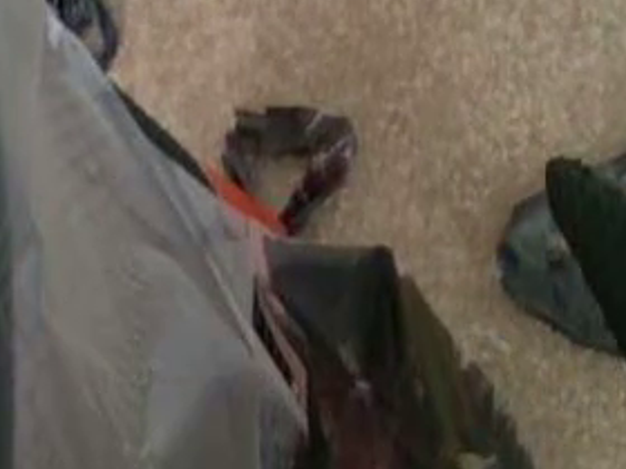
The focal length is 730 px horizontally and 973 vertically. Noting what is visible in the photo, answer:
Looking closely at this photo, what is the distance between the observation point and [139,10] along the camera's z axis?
429mm

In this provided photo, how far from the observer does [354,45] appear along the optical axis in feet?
1.20

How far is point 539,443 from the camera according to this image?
30.6cm

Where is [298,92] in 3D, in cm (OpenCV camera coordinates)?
(-0.9, -5.4, 37.5)

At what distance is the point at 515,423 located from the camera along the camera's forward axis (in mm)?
312

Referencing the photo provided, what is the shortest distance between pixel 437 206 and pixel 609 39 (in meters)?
0.08

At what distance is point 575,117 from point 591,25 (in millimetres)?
30

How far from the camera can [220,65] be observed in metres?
0.40

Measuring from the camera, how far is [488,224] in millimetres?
328

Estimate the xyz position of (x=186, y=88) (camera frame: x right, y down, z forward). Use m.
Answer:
(-0.072, -0.062, 0.406)

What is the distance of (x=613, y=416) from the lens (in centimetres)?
29.9

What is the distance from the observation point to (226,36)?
399 mm

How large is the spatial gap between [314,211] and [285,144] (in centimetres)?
3.1

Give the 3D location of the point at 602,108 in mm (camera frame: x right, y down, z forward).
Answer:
(113, -39, 318)

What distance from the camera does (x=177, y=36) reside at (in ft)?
1.36
